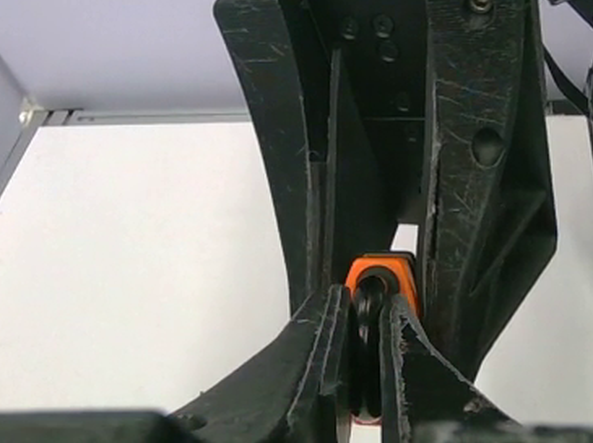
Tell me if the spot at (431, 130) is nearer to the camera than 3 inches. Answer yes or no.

No.

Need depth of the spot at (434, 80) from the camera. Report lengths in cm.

Approx. 14.1 centimeters.

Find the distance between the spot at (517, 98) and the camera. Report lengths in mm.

Approx. 136 millimeters.

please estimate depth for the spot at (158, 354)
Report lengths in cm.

Approx. 61.8 centimeters.

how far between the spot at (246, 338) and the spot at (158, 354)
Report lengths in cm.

Approx. 8.4 centimeters.

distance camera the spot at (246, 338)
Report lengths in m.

Approx. 0.609 meters.

